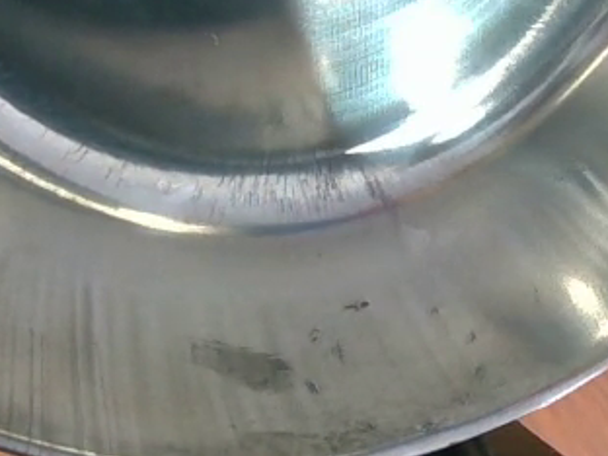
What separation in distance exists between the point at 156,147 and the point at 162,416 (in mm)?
42

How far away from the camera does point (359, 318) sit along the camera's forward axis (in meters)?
0.107

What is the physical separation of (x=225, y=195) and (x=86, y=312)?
27mm

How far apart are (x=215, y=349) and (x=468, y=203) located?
45 millimetres

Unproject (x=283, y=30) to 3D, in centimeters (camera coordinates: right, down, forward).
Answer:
(-0.3, -2.9, 11.7)

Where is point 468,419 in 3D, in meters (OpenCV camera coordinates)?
(0.021, 0.024, 0.095)

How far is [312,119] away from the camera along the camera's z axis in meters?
0.119

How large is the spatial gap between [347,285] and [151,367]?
30 millimetres

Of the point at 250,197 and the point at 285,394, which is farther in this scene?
the point at 250,197

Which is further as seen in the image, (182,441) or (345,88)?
(345,88)

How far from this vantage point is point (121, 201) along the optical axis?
0.380ft

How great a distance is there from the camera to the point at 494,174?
11.9 centimetres

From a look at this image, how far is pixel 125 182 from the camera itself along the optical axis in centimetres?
11.6

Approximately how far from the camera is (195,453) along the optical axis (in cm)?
9.1

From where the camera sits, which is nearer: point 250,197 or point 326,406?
point 326,406

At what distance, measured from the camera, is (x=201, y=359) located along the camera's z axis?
0.101 m

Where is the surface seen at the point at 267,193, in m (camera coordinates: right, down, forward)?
(-0.005, -0.005, 0.118)

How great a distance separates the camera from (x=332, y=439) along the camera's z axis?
0.093 meters

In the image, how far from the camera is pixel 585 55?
119mm

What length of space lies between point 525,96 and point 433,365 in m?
0.047
